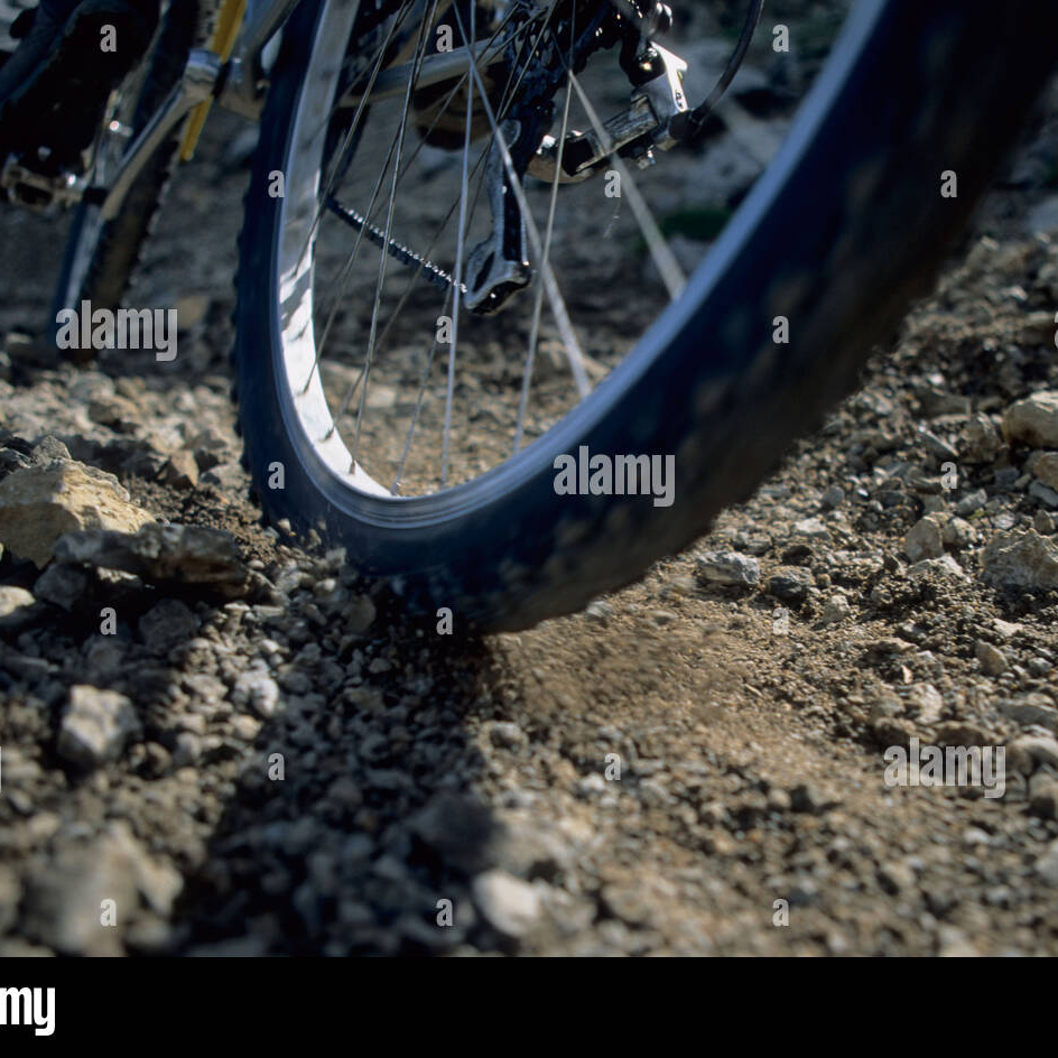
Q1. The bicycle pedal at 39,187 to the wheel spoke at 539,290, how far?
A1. 0.586 metres

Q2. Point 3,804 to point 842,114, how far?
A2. 0.488 metres

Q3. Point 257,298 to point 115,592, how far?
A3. 0.243 metres

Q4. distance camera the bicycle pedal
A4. 0.981 metres

